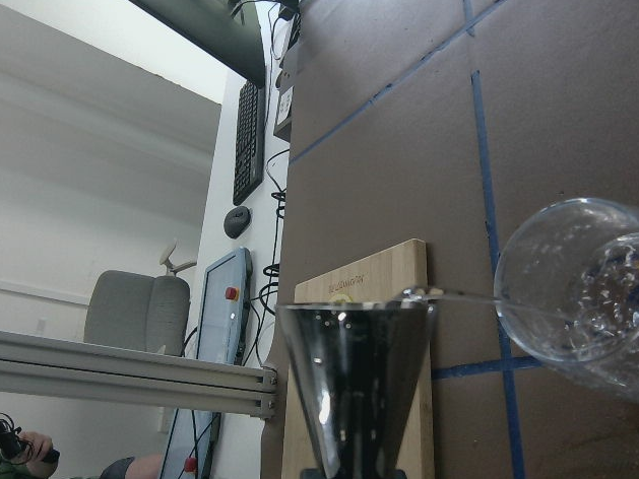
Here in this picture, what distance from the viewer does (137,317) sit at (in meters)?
2.17

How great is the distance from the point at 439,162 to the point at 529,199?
133 millimetres

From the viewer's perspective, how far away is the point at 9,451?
1032 mm

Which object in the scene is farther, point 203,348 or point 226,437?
point 203,348

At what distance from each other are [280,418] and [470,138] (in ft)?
1.42

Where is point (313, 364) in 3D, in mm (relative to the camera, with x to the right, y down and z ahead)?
(-2, 31, 117)

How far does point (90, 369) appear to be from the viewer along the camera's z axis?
551 millimetres

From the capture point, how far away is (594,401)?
334 millimetres

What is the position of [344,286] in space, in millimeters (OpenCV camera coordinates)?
(32, 59, 590)

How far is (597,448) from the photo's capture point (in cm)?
32.5

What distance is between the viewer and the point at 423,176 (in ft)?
1.81

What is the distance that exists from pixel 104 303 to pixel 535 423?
82.74 inches

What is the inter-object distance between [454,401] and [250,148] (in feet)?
3.31

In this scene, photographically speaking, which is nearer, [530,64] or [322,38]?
[530,64]

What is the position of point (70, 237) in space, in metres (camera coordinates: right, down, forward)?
(-1.287, -0.008, 2.444)

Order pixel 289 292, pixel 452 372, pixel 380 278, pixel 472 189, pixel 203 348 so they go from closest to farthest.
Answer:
pixel 452 372 → pixel 472 189 → pixel 380 278 → pixel 289 292 → pixel 203 348

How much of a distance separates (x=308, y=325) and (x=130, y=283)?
230.8cm

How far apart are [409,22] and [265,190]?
598 mm

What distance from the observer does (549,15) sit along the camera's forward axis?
0.46 metres

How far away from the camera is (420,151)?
1.863 ft

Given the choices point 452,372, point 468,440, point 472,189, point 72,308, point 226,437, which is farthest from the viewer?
point 72,308

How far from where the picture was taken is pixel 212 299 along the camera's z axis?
118.4 centimetres

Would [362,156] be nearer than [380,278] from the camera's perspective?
No
